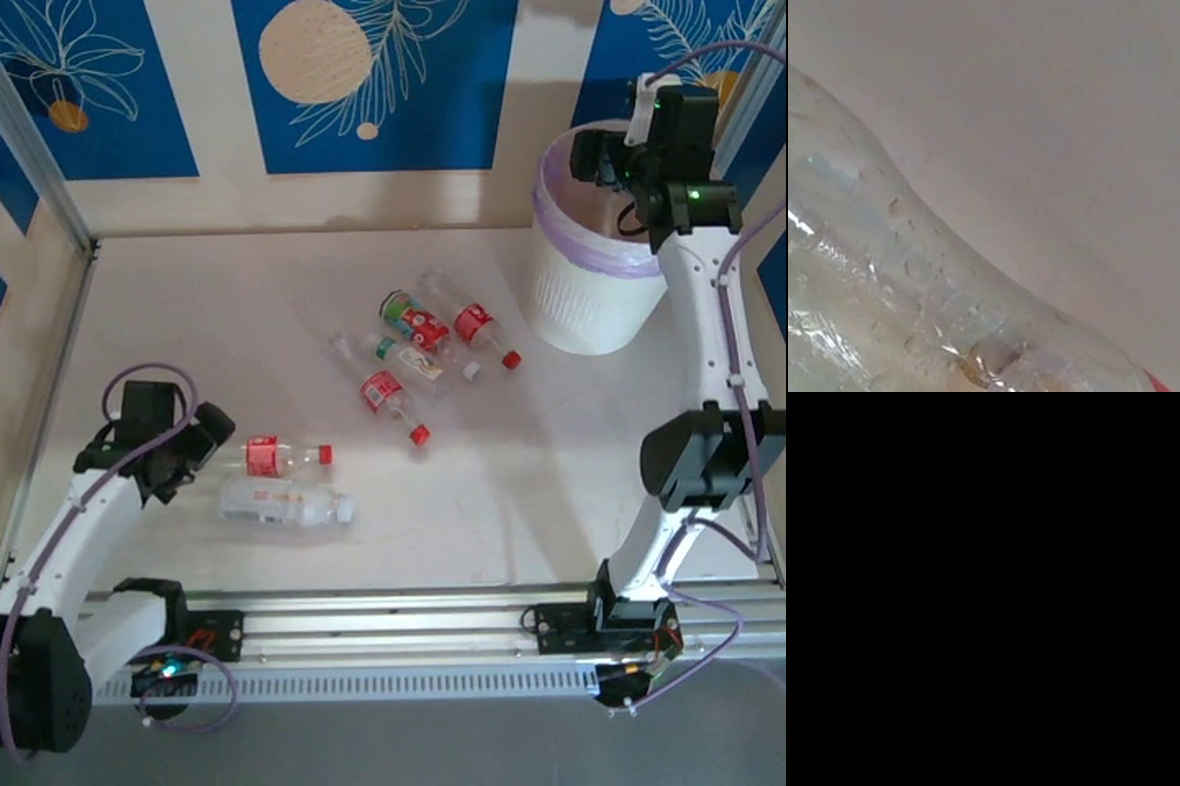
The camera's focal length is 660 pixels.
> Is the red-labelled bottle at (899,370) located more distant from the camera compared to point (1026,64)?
No.
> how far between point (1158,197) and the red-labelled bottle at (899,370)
Roughly 12.2 cm in a straight line.
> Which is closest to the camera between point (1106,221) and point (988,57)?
Point (988,57) sits closer.
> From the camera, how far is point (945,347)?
Maybe 12.1 cm.
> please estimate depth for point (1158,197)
Around 21.2 cm.
